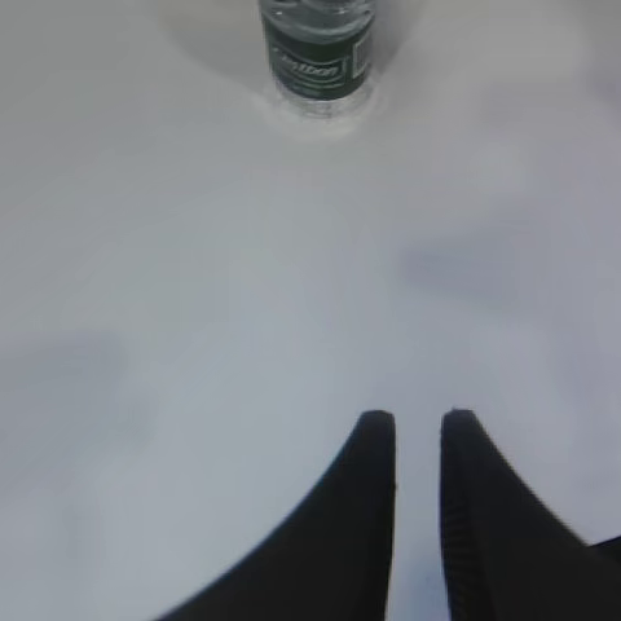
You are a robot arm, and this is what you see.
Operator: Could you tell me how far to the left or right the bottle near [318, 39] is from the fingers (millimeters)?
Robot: left by 46 millimeters
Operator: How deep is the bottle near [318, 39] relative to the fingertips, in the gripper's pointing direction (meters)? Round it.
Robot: around 0.23 meters
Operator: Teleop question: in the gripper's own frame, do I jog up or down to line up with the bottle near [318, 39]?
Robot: up
